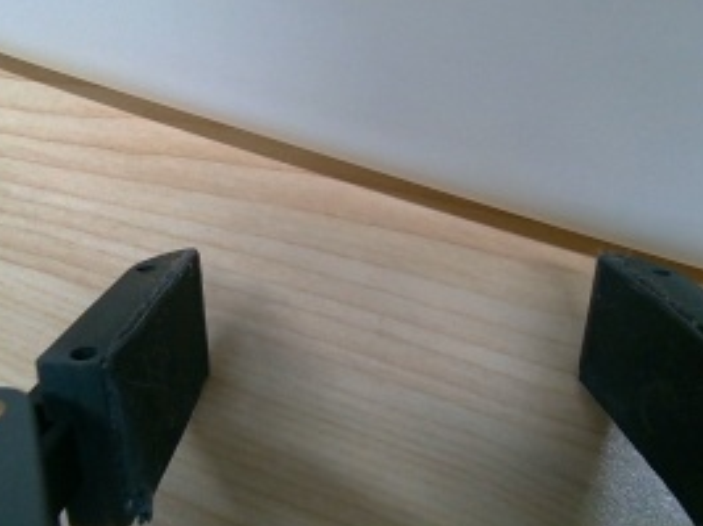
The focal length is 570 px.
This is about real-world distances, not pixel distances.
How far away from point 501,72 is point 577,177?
0.076ft

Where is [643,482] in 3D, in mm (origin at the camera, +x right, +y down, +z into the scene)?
(49, 37, 95)

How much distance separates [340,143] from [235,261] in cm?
3.1

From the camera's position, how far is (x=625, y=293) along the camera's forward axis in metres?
0.080

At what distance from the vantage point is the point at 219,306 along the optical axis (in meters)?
0.110

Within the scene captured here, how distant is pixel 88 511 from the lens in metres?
0.067

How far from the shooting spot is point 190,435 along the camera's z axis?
0.098 m

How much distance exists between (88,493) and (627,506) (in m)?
0.082

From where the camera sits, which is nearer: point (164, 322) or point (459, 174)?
point (164, 322)

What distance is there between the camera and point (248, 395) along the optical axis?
0.102 meters

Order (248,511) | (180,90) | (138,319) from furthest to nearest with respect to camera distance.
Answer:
(180,90) > (248,511) > (138,319)

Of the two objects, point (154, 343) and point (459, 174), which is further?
point (459, 174)

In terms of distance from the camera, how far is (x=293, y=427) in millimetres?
99

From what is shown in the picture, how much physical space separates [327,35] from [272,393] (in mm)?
64

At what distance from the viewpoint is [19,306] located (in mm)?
109

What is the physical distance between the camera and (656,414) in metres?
0.074

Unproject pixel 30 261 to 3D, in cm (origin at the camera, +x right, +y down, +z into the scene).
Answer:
(-6.5, 0.0, 11.4)

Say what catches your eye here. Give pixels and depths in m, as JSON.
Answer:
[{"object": "white bin", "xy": [451, 85], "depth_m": 0.099}]
